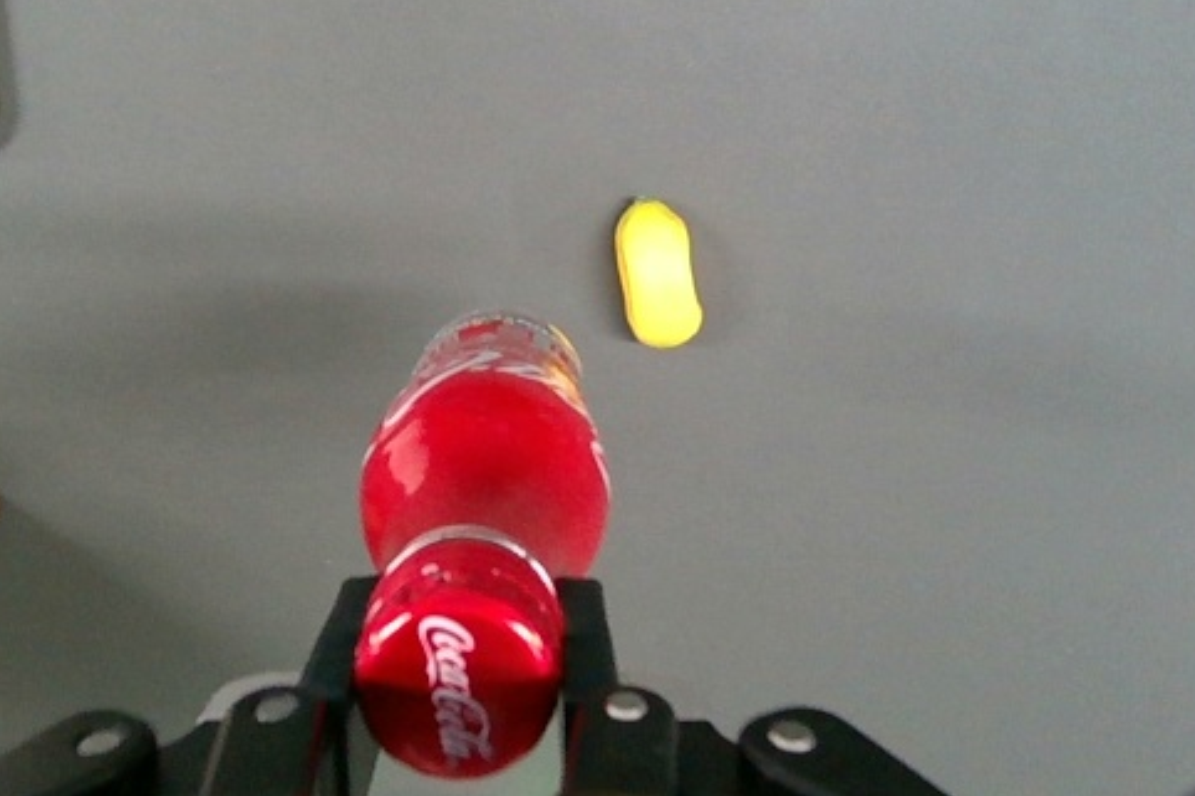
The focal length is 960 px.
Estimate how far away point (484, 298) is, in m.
0.573
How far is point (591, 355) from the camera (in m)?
0.584
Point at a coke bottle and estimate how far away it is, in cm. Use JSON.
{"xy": [484, 479], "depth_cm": 16.1}
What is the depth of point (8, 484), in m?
0.617
